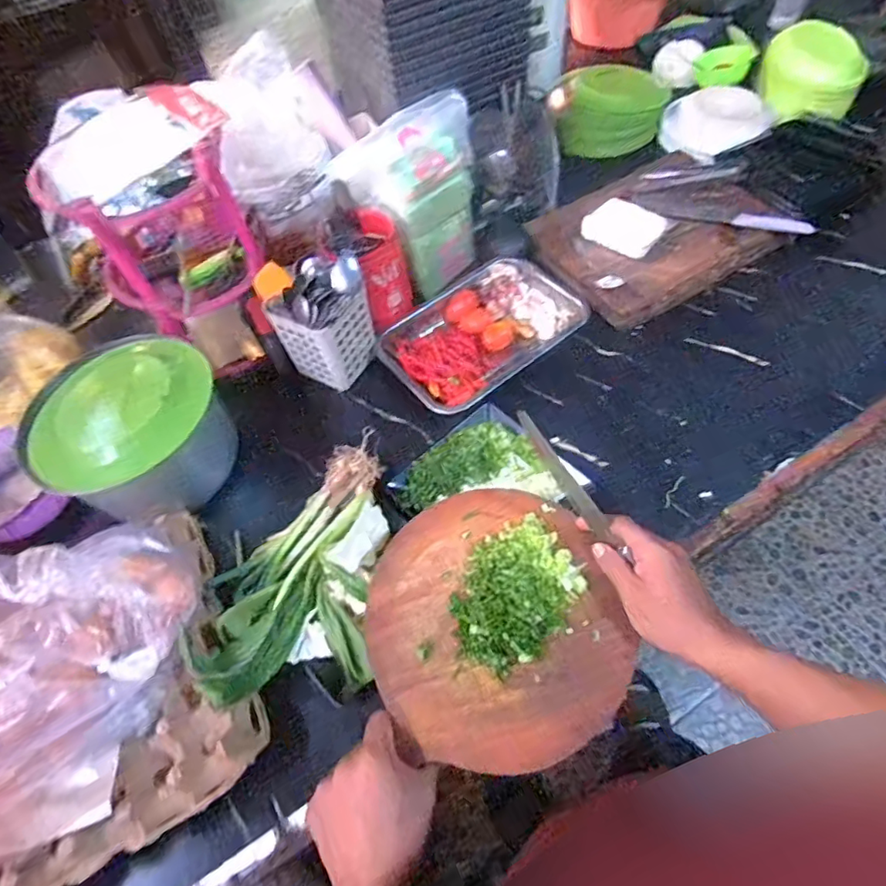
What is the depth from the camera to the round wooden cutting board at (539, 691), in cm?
51.5
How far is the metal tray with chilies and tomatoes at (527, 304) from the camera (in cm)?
82.5
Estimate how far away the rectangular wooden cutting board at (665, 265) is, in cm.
88.5
